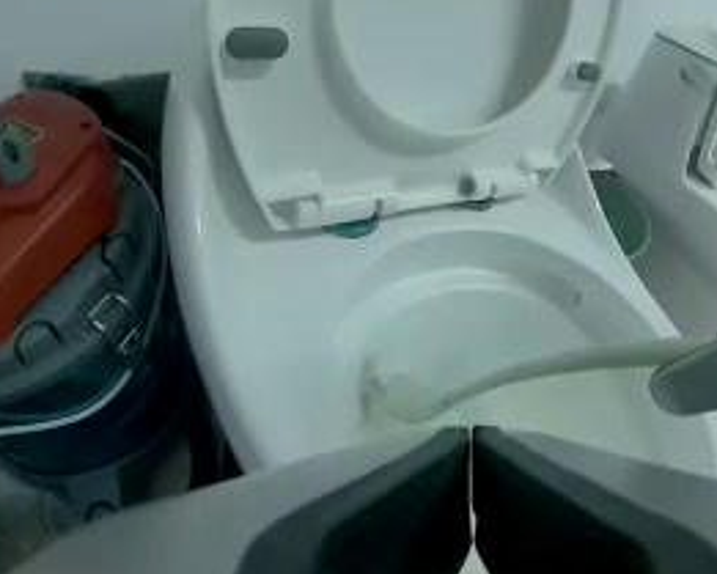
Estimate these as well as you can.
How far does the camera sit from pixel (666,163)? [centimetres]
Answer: The depth is 64.4 cm.
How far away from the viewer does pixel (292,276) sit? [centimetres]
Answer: Pixel (292,276) sits about 32.7 cm away.
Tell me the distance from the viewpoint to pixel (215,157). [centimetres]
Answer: Pixel (215,157) sits about 27.2 cm away.
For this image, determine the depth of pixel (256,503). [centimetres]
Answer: I'd estimate 8.1 cm.
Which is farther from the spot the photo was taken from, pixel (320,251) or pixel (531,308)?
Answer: Pixel (531,308) is further.
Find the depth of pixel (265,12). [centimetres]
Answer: I'd say 22.2 cm.
